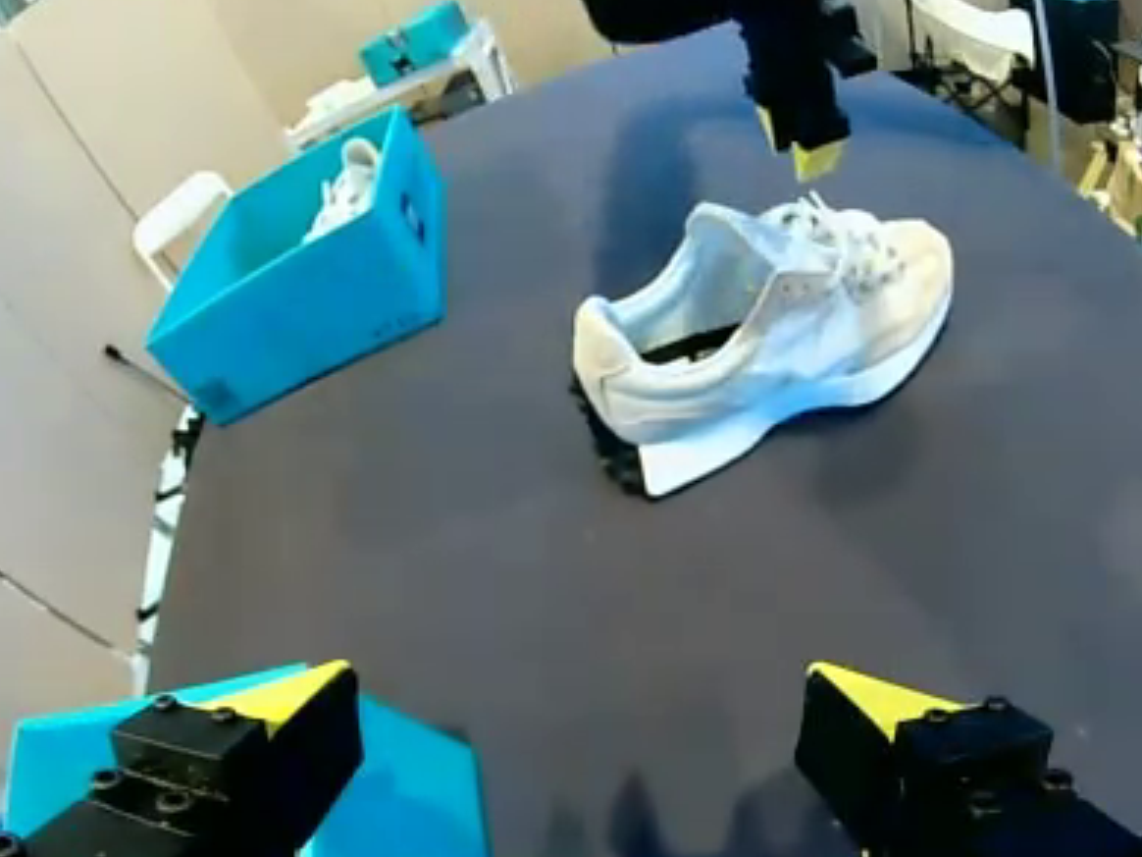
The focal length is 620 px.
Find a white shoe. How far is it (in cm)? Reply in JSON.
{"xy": [813, 304], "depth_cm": 33.1}
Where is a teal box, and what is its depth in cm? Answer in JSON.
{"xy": [266, 313], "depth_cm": 54.3}
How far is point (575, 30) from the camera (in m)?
2.05
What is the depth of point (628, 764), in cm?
29.3
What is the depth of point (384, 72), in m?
1.74
